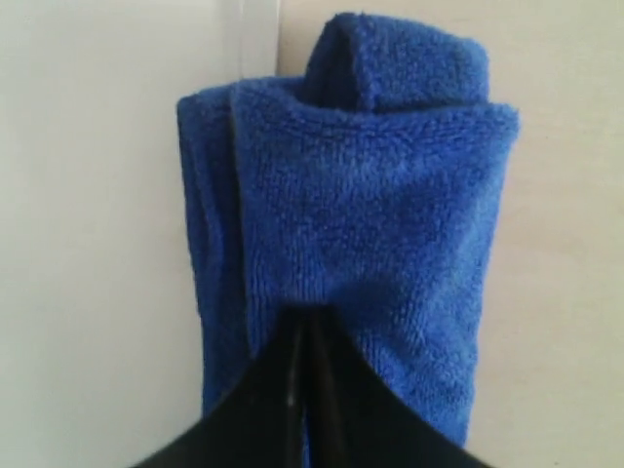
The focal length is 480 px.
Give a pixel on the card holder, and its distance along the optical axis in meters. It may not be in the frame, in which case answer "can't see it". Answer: can't see it
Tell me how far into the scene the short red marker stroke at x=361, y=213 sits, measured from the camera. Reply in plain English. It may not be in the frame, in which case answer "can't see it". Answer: can't see it
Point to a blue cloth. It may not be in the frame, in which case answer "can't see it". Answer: x=379, y=215
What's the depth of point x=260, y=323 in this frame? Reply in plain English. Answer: It's about 0.111 metres away.
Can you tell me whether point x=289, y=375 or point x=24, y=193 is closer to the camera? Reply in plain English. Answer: Pretty sure it's point x=289, y=375.
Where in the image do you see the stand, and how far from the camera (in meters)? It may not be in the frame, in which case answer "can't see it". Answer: can't see it
